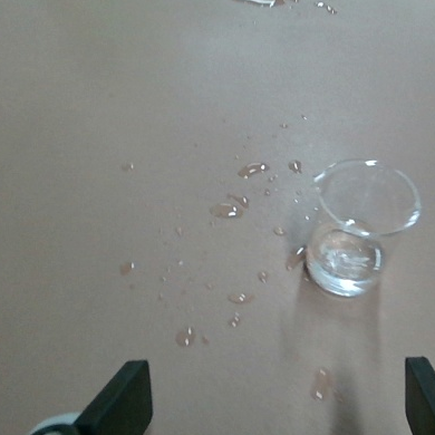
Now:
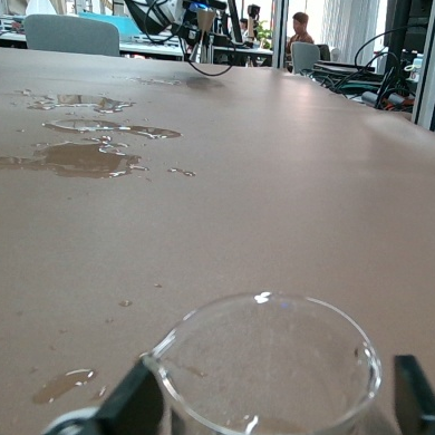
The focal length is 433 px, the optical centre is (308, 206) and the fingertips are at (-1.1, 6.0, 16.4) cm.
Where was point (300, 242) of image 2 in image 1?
[410, 99]
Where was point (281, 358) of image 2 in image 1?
[373, 195]
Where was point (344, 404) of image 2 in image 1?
[399, 224]
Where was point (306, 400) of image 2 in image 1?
[380, 218]
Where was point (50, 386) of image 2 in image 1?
[245, 169]
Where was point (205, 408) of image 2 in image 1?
[331, 208]
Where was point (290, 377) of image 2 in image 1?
[375, 205]
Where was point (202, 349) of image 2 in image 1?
[335, 181]
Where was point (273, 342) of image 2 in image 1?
[371, 187]
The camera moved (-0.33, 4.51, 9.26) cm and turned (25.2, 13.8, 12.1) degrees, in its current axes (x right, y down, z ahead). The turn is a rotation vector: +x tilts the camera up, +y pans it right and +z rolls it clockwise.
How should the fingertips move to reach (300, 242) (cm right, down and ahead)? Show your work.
In image 1: (410, 99)
Lens distortion: small
Without the rotation = (410, 99) rotated by (-25.2, -13.8, -12.1) degrees = (299, 285)
Parallax in y = 285 - 242 = 43 px
Pixels from centre = 285 - 206 = 79 px
Depth = (focal length * move down - pixels from centre * move ahead) / parallax = (433 * 4.51 - 79 * 9.26) / 43 = (1952.83 - 731.54) / 43 = 1221.29 / 43 = 28.4 cm
Right of the camera = (x - centre x) * depth / focal length = (300 - 308) * 28.4 / 433 = -0.5 cm
Down from the camera = (y - centre y) * depth / focal length = (242 - 206) * 28.4 / 433 = 2.4 cm
From the fingertips = (right, down, depth) - fingertips = (-0.5, 2.4, 28.4) - (-1.1, 6.0, 16.4) = (0.6, -3.6, 12.0) cm
Between the fingers? no
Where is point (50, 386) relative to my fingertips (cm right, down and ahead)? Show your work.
In image 1: (245, 169)
Lens distortion: small
Without the rotation = (245, 169) rotated by (-25.2, -13.8, -12.1) degrees = (137, 400)
Parallax in x = 137 - 50 = 87 px
Pixels from centre = 137 - 308 = -171 px
Depth = (focal length * move right - pixels from centre * move ahead) / parallax = (433 * (-0.33) - (-171) * 9.26) / 87 = (-142.89 - (-1583.46)) / 87 = 1440.57 / 87 = 16.6 cm
Right of the camera = (x - centre x) * depth / focal length = (50 - 308) * 16.6 / 433 = -9.9 cm
Down from the camera = (y - centre y) * depth / focal length = (386 - 206) * 16.6 / 433 = 6.9 cm
From the fingertips = (right, down, depth) - fingertips = (-9.9, 6.9, 16.6) - (-1.1, 6.0, 16.4) = (-8.8, 0.9, 0.2) cm
Between the fingers? no
